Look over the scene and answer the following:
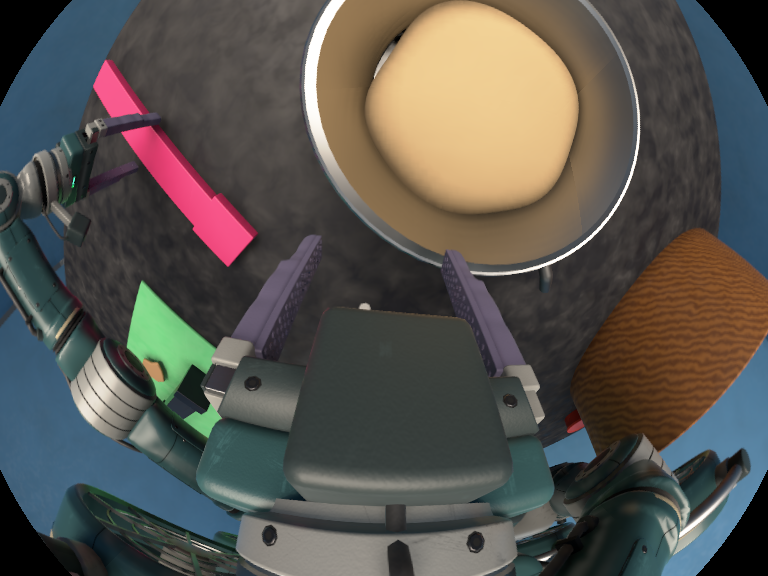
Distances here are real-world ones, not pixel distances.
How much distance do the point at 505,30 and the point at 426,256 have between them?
0.758 feet

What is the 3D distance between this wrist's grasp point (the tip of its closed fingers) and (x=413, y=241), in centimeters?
5.0

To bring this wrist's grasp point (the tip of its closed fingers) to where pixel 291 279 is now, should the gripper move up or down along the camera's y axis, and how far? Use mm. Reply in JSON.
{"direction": "down", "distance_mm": 19}

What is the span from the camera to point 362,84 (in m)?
0.180

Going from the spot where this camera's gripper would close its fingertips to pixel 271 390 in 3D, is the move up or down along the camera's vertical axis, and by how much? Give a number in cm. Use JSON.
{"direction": "down", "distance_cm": 4.8}

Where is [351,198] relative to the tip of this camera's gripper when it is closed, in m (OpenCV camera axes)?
(-0.024, -0.046, 0.021)

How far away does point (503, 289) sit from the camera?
36.0 centimetres

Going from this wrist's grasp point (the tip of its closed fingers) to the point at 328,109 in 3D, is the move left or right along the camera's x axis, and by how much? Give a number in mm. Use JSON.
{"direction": "left", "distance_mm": 41}

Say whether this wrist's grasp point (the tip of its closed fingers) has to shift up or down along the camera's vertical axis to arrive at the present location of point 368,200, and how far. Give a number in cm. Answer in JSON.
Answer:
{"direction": "up", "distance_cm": 4.6}

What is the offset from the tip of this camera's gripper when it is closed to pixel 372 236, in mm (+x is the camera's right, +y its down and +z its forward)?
(-14, -42, 150)

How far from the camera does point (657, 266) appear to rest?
0.996ft

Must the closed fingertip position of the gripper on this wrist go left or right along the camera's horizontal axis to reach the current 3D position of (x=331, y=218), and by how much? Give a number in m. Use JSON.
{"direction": "left", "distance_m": 0.064}

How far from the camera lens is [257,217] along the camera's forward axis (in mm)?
299

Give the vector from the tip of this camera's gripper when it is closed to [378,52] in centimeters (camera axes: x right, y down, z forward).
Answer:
(-0.5, -19.6, 0.0)

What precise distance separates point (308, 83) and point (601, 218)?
28.7 centimetres

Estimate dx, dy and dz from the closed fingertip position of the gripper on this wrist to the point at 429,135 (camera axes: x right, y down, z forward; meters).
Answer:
(0.038, -0.104, 0.018)

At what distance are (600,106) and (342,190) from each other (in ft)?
0.925

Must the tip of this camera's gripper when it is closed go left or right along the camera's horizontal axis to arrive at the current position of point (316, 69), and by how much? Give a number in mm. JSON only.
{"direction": "left", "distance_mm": 47}

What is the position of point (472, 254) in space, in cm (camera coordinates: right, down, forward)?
(8.1, -3.1, 22.3)

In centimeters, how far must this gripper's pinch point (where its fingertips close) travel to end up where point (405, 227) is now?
5.4
